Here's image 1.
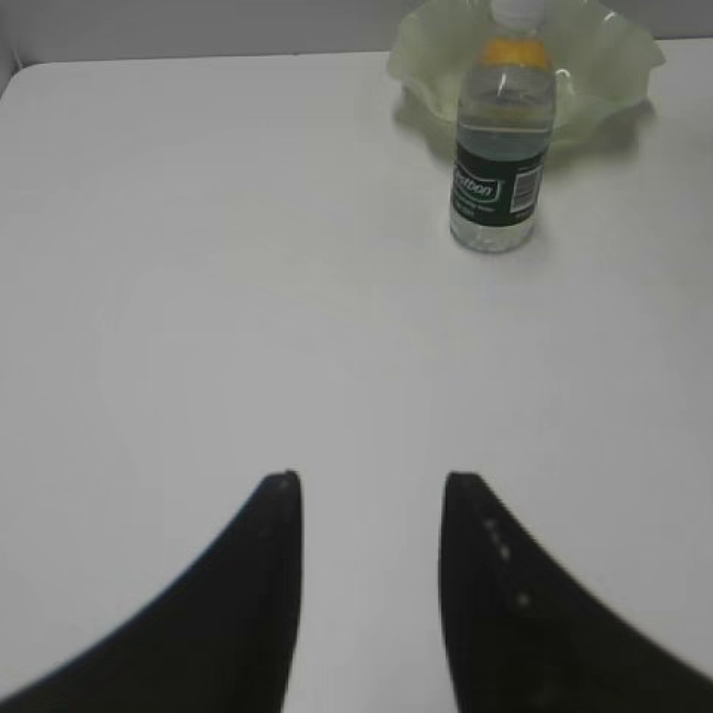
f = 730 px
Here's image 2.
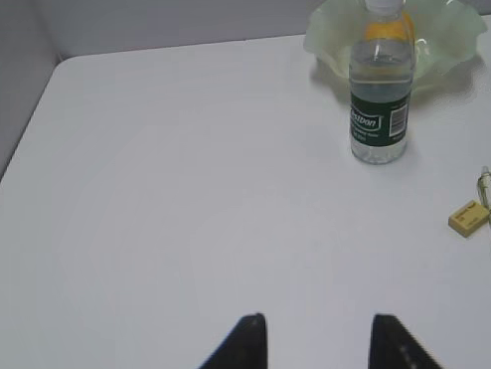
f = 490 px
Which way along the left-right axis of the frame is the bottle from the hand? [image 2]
Right.
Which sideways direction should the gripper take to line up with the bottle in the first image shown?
Right.
